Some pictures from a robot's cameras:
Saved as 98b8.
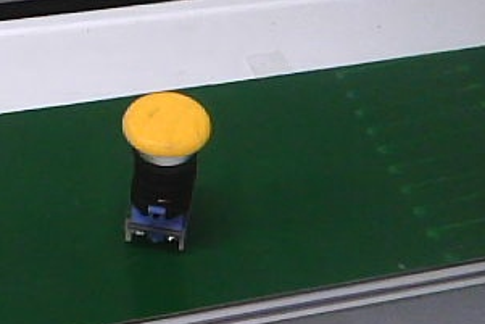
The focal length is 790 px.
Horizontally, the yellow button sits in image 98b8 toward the left.
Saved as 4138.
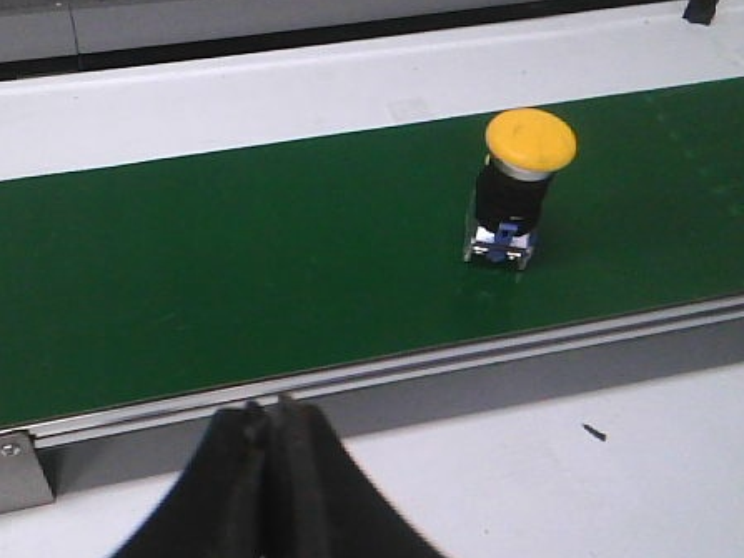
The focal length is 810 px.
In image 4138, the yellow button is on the right.
